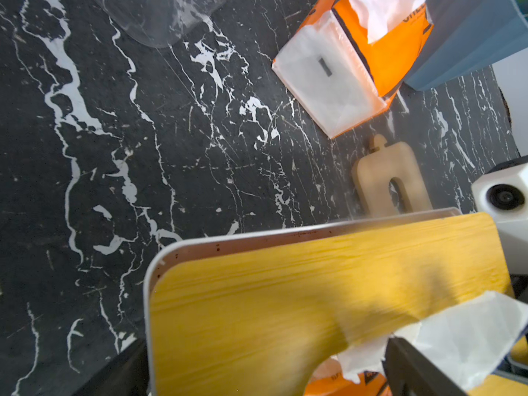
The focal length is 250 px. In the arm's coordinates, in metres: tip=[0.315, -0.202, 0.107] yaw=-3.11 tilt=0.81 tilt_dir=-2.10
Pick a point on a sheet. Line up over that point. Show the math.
Sheet: pixel (464, 332)
Where the gripper would land: (272, 351)
Gap right in the image ≈ 0.079 m
Gap up in the image ≈ 0.003 m
Image right, in the arm's axes = (cos(yaw), sin(yaw)) = (cos(-3.11), sin(-3.11)) = (-1.000, -0.032)
Image up, in the arm's axes = (-sin(yaw), cos(yaw)) = (0.032, -1.000)
Move = gap right × image right + gap up × image up = 0.079 × (-1.000, -0.032) + 0.003 × (0.032, -1.000) = (-0.079, -0.006) m
Target = tip + move = (0.315, -0.202) + (-0.079, -0.006) = (0.236, -0.208) m
Distance to move = √((-0.079)² + (-0.006)²) = 0.079 m
Lined up before the move (within 0.02 m)? 0.079 ≥ 0.02, so no
